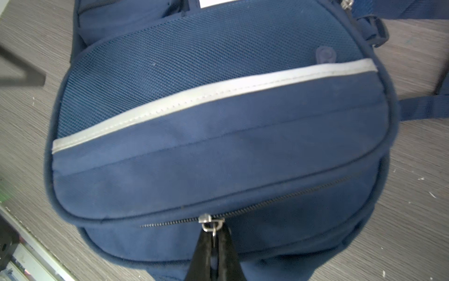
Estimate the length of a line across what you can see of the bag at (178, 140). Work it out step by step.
Actual size ≈ 22.3 cm
Edge pixels: (48, 140), (393, 140)
Size in pixels = 393 − 48 = 345 px
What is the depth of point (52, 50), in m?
0.316
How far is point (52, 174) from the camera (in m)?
0.099
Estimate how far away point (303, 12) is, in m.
0.116
